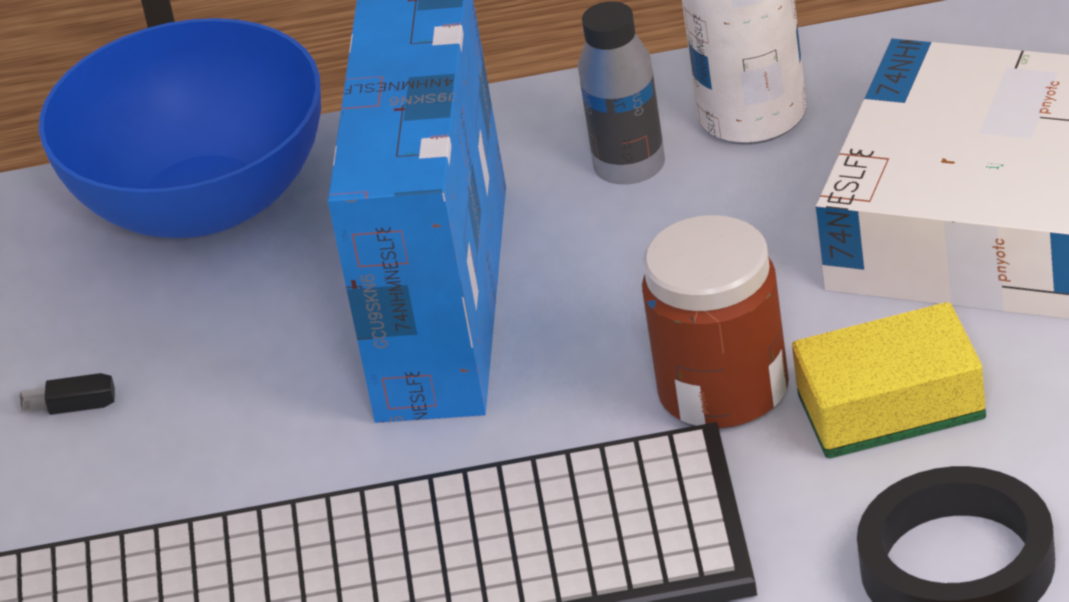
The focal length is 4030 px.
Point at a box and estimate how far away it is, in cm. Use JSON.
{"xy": [419, 207], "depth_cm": 216.3}
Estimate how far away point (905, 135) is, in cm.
229.9
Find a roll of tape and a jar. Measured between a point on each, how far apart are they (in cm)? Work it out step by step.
Roll of tape: pixel (952, 500), depth ≈ 213.6 cm
Jar: pixel (714, 322), depth ≈ 216.7 cm
Difference in the image plane ≈ 15.7 cm
Depth difference = 216.7 - 213.6 = 3.1 cm
Straight-line distance = √(difference in the image plane² + depth difference²) = √(15.7² + 3.1²) = 16.0 cm
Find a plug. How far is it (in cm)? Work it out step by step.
Position in the image: (70, 394)
Opposite edges: (20, 401), (114, 388)
Apparent size = √((114 - 20)² + (401 - 388)²) = 95 px
True size ≈ 5.5 cm
Distance = focal length · true size / apparent size = 4030 · 5.5 / 95 = 233.3 cm
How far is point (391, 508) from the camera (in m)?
2.19
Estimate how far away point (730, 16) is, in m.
2.35
